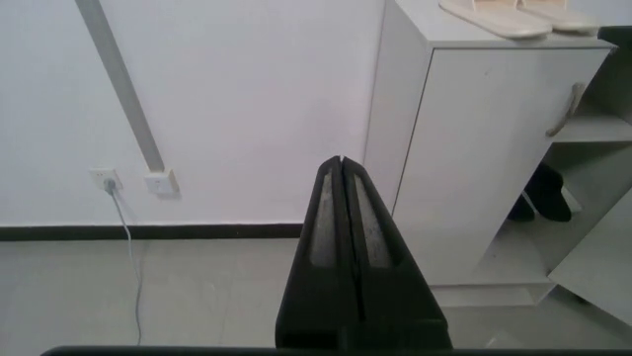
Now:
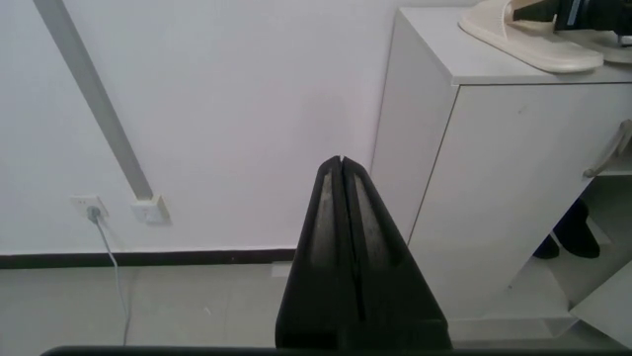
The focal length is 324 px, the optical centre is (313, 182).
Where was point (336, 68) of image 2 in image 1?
[333, 48]
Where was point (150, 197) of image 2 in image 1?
[162, 169]
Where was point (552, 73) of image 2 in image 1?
[511, 39]
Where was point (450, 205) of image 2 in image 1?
[432, 161]
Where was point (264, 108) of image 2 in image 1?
[268, 85]
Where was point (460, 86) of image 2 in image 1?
[434, 50]
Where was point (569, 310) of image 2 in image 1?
[547, 274]
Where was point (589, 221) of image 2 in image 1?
[563, 189]
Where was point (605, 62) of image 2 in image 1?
[554, 30]
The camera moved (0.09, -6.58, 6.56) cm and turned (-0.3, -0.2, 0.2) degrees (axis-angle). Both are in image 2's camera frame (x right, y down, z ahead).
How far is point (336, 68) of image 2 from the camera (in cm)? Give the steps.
Same point in image 1: (333, 48)
Lens distortion: small
Corrected for the turn = (333, 48) rotated by (0.3, 0.2, -0.2) degrees = (334, 46)
Parallax in y = 46 - 68 = -22 px
Pixels from centre = 46 - 182 = -136 px
Depth = (focal length × move down - pixels from centre × move ahead) / parallax = (324 × (-6.58) - (-136) × 6.56) / (-22) = (-2131.92 - (-892.16)) / (-22) = -1239.76 / (-22) = 56.4 cm
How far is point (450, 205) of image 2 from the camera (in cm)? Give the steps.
Same point in image 1: (432, 161)
Lens distortion: small
Corrected for the turn = (432, 161) rotated by (0.3, 0.2, -0.2) degrees = (433, 159)
Parallax in y = 159 - 205 = -46 px
Pixels from centre = 159 - 182 = -23 px
Depth = (focal length × move down - pixels from centre × move ahead) / parallax = (324 × (-6.58) - (-23) × 6.56) / (-46) = (-2131.92 - (-150.88)) / (-46) = -1981.04 / (-46) = 43.1 cm
